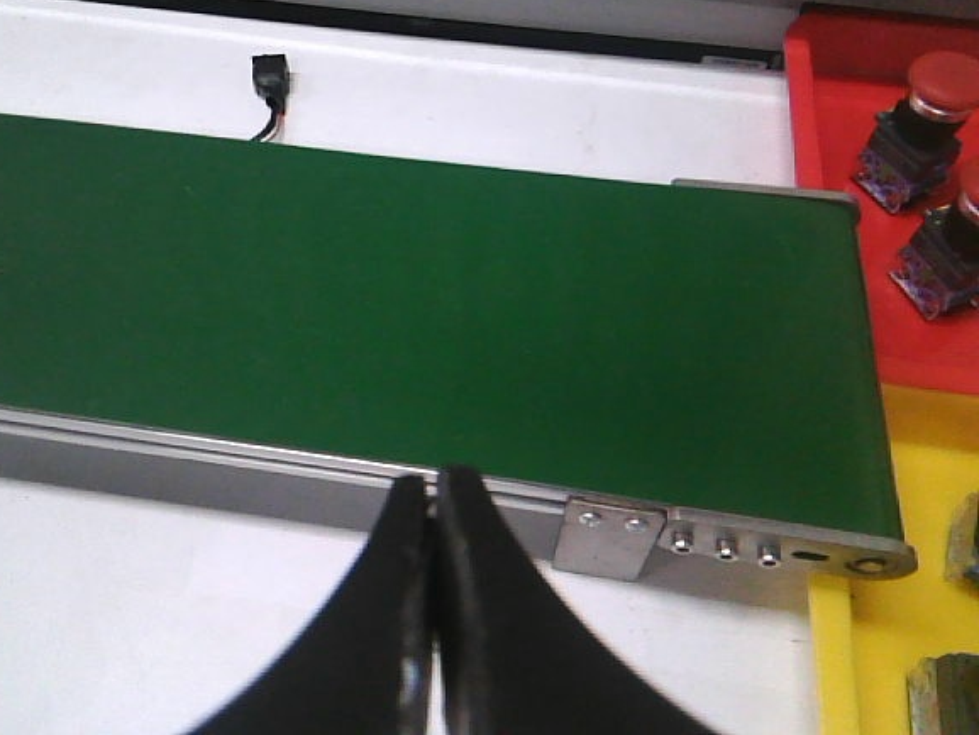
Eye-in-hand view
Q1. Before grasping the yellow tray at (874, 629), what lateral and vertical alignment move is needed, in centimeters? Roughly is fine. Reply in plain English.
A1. The sideways and vertical offset from the gripper's axis to the yellow tray is 16 centimetres to the right and 16 centimetres down.

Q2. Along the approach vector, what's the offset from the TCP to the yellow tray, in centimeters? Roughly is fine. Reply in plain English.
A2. Projected onto the approach axis, the distance from the fingertips to the yellow tray comes to 16 centimetres.

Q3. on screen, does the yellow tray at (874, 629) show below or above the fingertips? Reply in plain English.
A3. The yellow tray at (874, 629) appears below the fingertips in the picture.

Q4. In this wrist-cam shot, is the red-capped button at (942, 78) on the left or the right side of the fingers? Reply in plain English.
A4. Relative to the gripper, the red-capped button at (942, 78) is on the right.

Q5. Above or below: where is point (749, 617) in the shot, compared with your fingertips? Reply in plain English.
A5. In the shot, point (749, 617) is below the fingertips.

